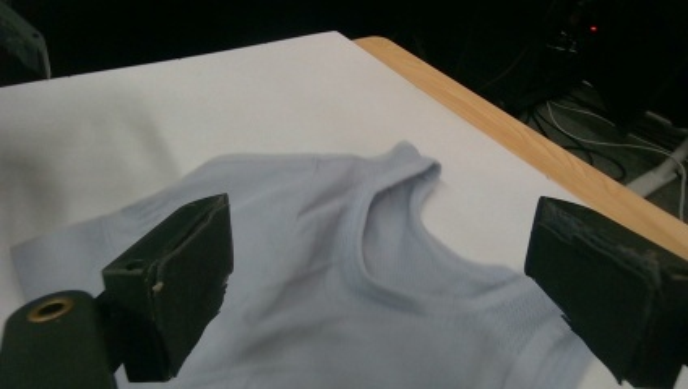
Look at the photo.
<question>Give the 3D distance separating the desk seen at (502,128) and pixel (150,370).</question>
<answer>18.5 inches</answer>
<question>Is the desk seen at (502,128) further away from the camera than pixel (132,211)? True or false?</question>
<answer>True</answer>
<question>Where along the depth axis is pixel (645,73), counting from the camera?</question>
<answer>54.9 inches</answer>
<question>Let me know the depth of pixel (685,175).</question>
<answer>54.7 inches</answer>
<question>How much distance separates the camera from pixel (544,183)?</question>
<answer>14.0 inches</answer>
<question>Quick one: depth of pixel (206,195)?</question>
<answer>10.1 inches</answer>
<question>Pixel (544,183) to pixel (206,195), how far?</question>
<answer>12.6 inches</answer>
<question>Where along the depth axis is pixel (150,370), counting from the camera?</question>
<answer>2.5 inches</answer>
